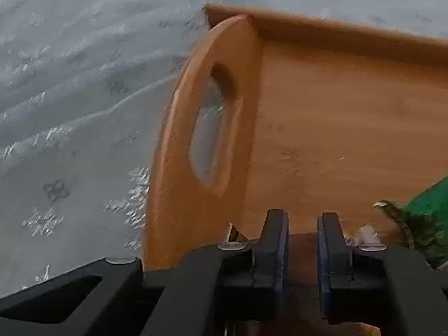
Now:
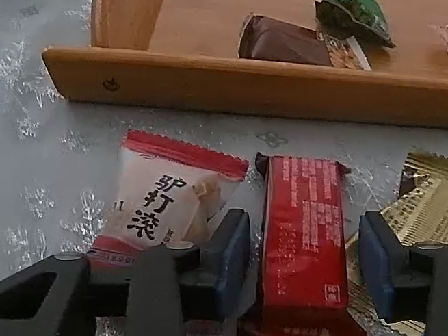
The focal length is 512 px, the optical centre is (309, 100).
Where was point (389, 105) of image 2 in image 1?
out of view
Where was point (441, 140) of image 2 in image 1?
out of view
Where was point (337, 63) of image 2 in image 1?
out of view
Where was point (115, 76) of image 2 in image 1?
out of view
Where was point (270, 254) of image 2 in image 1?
out of view
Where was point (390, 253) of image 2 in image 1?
on the gripper
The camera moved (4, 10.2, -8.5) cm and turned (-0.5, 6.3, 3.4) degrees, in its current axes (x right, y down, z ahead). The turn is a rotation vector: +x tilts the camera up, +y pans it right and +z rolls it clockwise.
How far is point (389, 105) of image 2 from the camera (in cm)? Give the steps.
Match in image 1: out of view, so can't triangulate
Depth by eye ≈ 23.7 cm
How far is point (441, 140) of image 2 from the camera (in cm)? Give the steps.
Match in image 1: out of view, so can't triangulate
Depth by eye ≈ 24.2 cm
